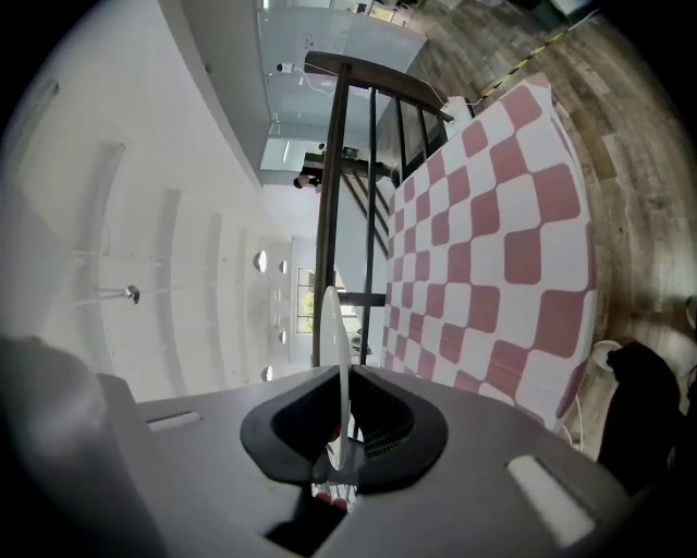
the point at (488, 222) camera distance = 9.4 in
the point at (404, 351) to the point at (308, 134) dist = 175.1 in
viewer distance to the point at (308, 134) = 116.2 in
camera range to the point at (341, 294) = 27.4 in
Distance (the point at (285, 179), the point at (401, 312)) = 134.3 in
closest between the point at (404, 351) and the point at (285, 179) = The point at (404, 351)
the point at (431, 196) z distance from camera = 15.5 in
